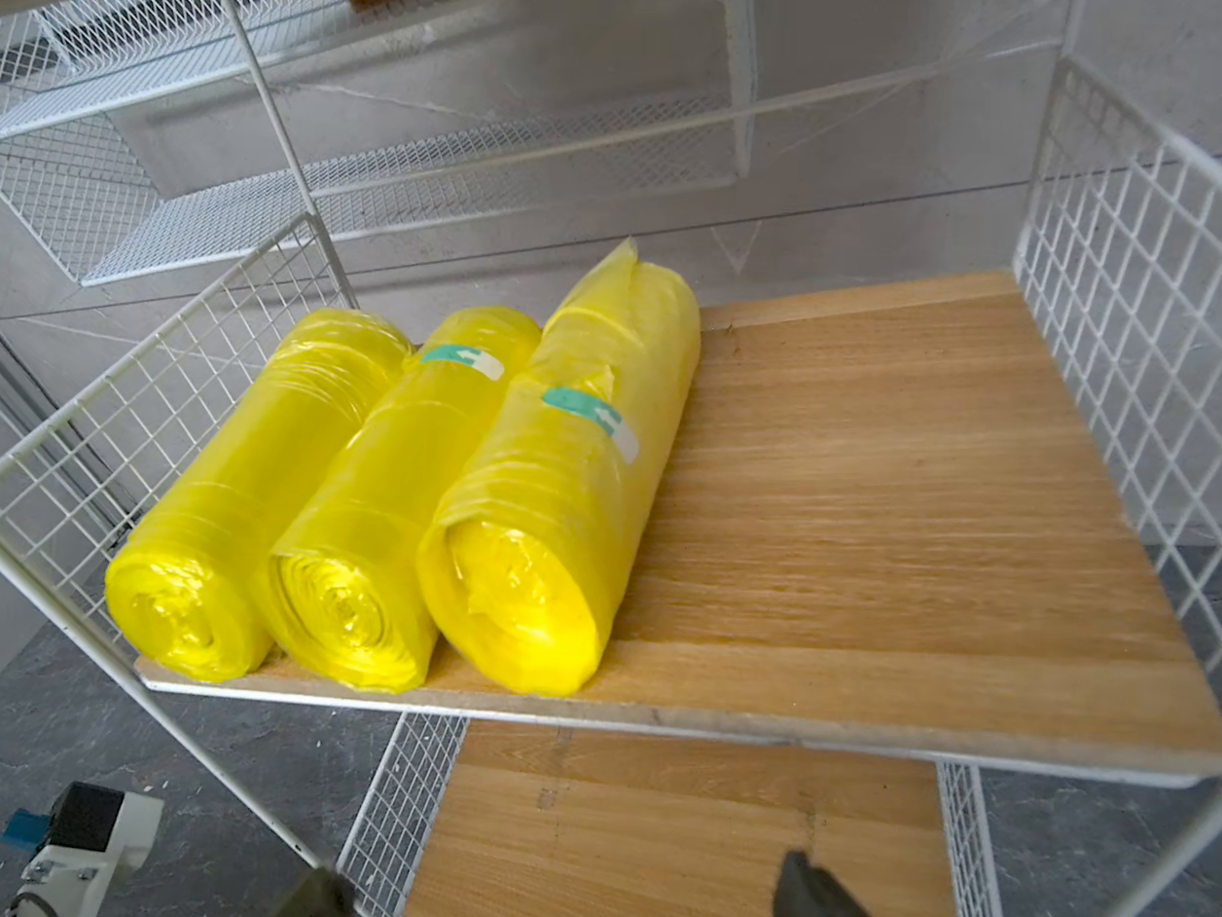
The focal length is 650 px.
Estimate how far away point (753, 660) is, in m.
0.161
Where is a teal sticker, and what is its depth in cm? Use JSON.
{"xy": [568, 400], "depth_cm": 17.1}
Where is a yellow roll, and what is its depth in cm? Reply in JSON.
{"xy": [179, 578], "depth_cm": 17.2}
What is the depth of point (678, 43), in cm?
34.9
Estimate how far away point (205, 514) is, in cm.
18.2
